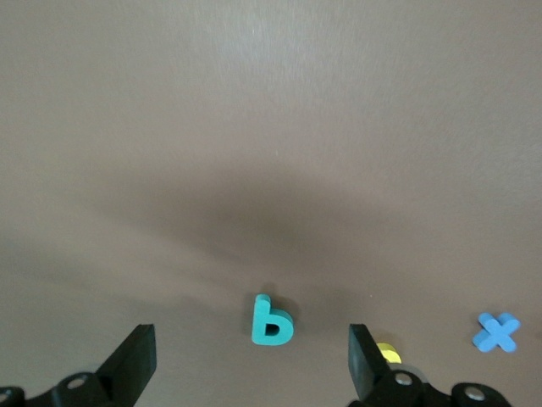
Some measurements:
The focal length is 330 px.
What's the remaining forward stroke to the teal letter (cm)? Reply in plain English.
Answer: Approx. 4.5 centimetres.
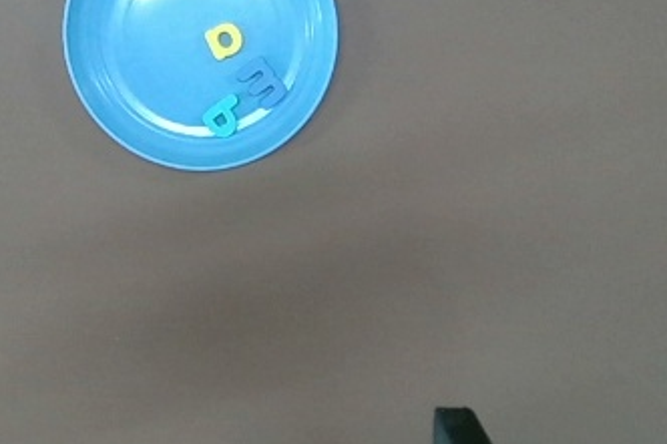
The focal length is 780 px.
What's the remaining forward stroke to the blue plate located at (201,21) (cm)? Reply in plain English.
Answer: Approx. 42.3 centimetres.
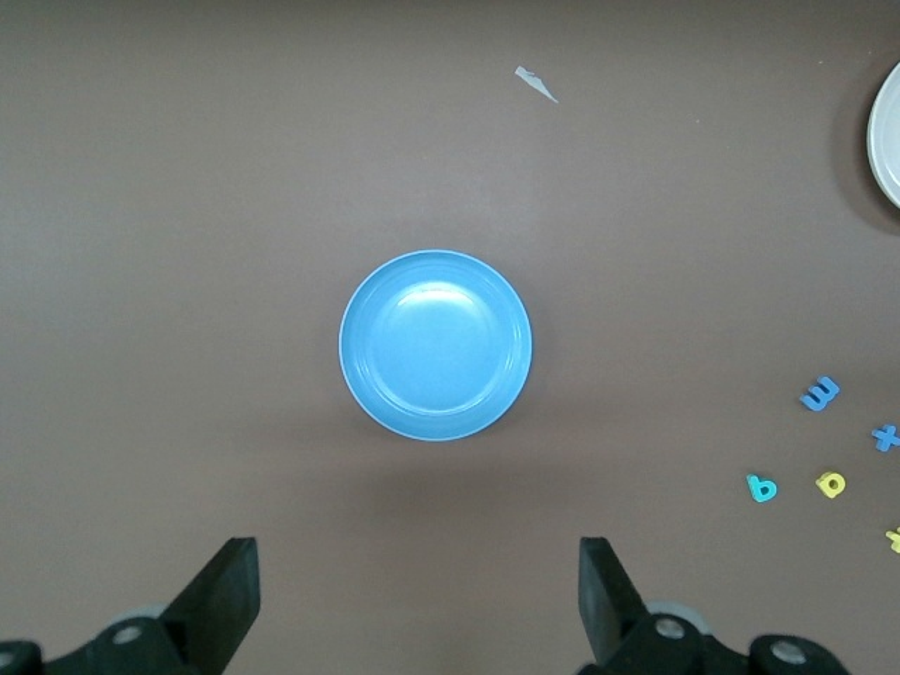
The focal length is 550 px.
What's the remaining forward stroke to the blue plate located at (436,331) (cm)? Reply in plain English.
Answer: Approx. 41.4 centimetres.
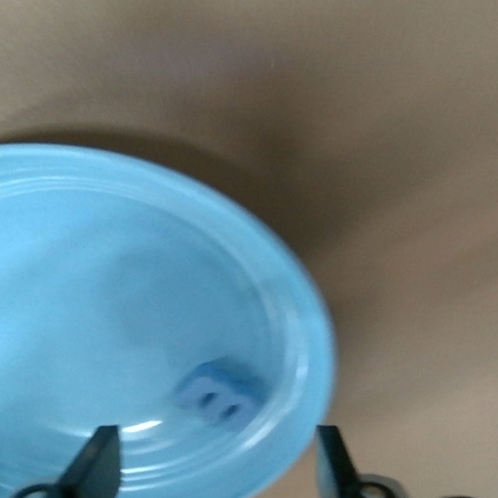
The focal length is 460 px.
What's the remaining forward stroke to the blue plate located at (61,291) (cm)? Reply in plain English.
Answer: Approx. 1.4 centimetres.
